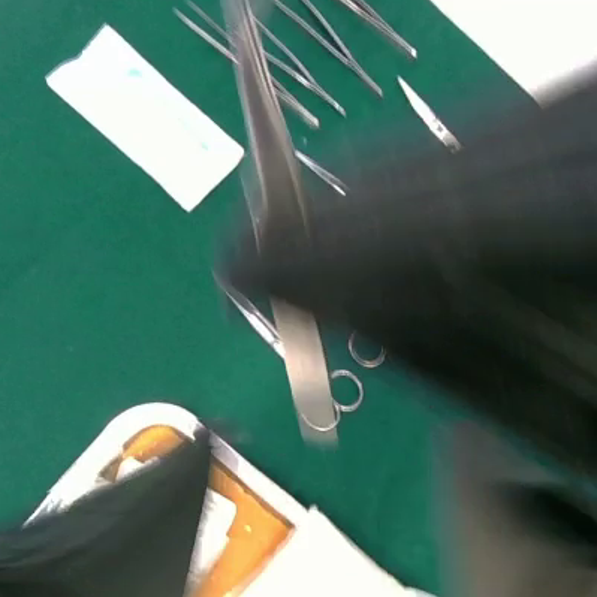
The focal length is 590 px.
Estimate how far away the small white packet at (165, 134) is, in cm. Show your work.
Actual size ≈ 12.9 cm
Endpoints: (78, 55), (217, 182)
Size in pixels = √((217 - 78)² + (182 - 55)²) = 188 px
Distance = focal length · actual size / size in pixels = 590 · 12.9 / 188 = 40.5 cm
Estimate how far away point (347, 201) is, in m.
0.09
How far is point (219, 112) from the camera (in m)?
0.42
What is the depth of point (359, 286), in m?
0.09
